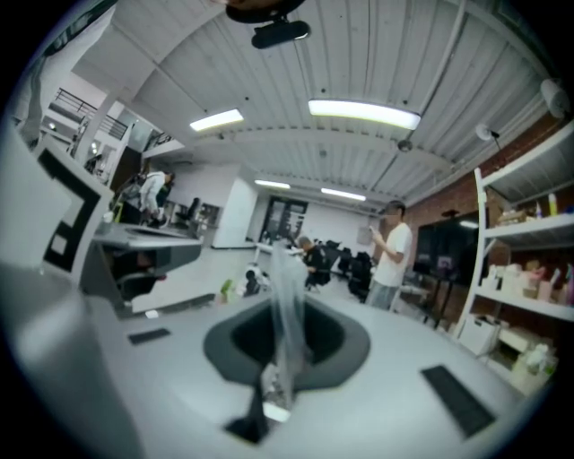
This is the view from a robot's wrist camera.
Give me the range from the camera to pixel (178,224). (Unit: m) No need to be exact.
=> 3.79 metres.
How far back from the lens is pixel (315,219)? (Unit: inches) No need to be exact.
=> 195 inches.
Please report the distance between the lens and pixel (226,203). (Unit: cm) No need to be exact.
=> 381 centimetres.
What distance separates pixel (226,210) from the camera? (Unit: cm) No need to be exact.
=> 388 centimetres.
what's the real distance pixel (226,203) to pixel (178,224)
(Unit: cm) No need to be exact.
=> 194 centimetres.
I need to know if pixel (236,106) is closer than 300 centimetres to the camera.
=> Yes.
